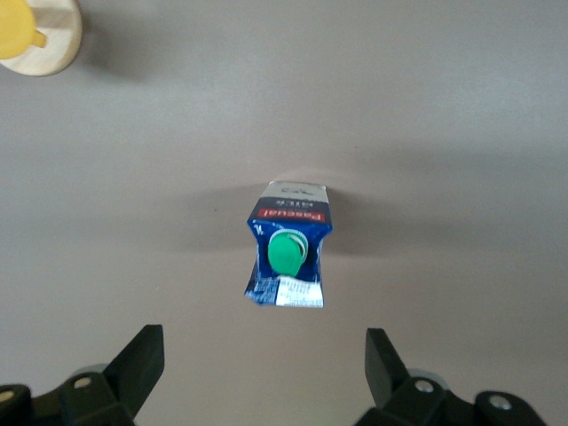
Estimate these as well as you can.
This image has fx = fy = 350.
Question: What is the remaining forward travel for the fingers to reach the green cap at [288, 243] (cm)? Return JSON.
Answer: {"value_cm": 10}

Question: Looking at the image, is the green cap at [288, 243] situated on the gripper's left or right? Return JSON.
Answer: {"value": "right"}

